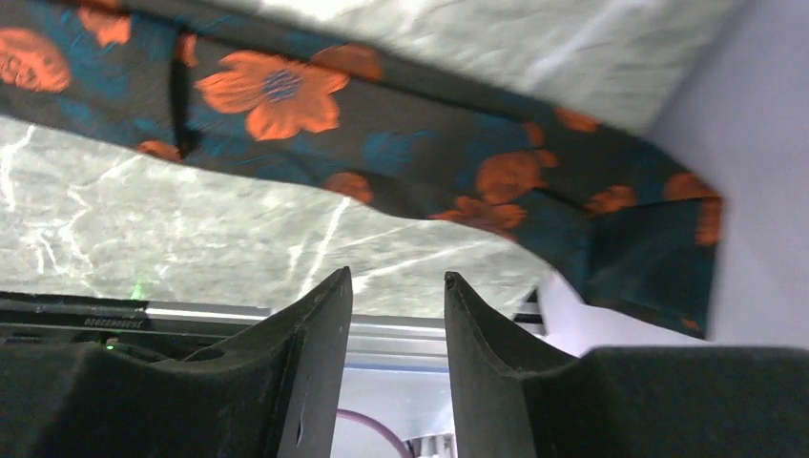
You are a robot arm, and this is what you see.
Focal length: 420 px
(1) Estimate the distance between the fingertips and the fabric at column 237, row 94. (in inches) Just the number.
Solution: 3.2
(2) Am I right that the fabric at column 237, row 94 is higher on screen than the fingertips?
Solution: yes
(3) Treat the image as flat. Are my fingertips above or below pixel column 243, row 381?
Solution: above
